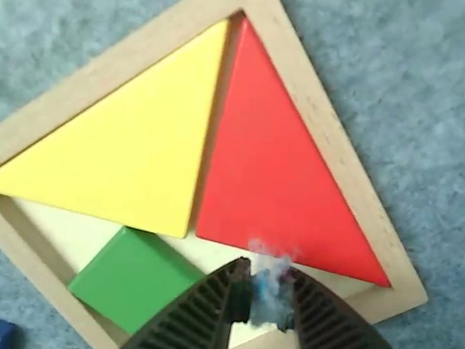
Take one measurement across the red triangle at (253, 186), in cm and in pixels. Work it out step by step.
Real span ≈ 4.4 cm
Endpoints: (198, 216), (318, 152)
Apparent span = √((318 − 198)² + (216 − 152)²) = 136 px
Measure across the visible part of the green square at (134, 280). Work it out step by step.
Real span ≈ 3.6 cm
Endpoints: (103, 314), (168, 245)
Apparent span = √((168 − 103)² + (314 − 245)²) = 95 px
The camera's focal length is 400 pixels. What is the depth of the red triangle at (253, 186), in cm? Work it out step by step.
Distance from the camera = focal length × real span / apparent span = 400 × 4.4 / 136 = 12.9 cm
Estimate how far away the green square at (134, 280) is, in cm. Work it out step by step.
Distance from the camera = focal length × real span / apparent span = 400 × 3.6 / 95 = 15.2 cm
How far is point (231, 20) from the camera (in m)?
0.112
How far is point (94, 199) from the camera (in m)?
0.131
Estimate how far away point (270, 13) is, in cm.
10.9
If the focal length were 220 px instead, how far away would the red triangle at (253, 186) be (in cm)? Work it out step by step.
Distance from the camera = focal length × real span / apparent span = 220 × 4.4 / 136 = 7.1 cm
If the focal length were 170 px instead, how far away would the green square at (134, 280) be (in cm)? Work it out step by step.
Distance from the camera = focal length × real span / apparent span = 170 × 3.6 / 95 = 6.4 cm
